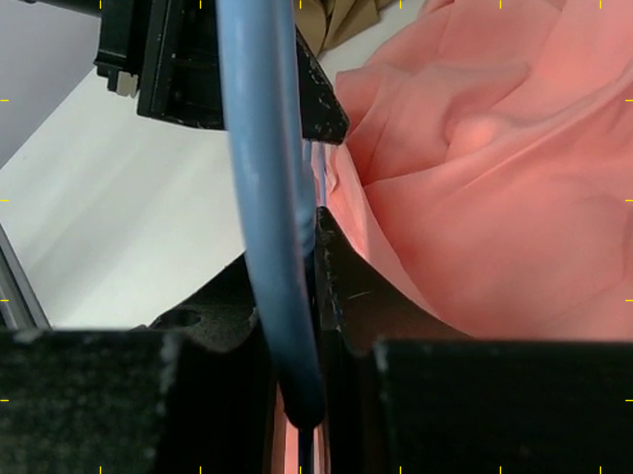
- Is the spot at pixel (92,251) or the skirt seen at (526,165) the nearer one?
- For the spot at pixel (92,251) versus the skirt seen at (526,165), closer to the camera is the skirt seen at (526,165).
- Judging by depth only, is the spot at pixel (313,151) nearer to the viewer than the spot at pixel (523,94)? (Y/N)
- Y
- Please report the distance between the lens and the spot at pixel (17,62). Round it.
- As far as I can tell, the spot at pixel (17,62) is 61cm from the camera.
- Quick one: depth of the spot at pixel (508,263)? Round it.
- The spot at pixel (508,263) appears at a camera distance of 28cm.
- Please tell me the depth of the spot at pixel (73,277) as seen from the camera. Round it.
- The spot at pixel (73,277) has a depth from the camera of 48cm.
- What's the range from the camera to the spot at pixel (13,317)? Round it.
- The spot at pixel (13,317) is at a depth of 48cm.
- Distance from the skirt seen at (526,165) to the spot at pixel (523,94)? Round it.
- Measured in 3D, the distance from the spot at pixel (523,94) to the skirt seen at (526,165) is 8cm.
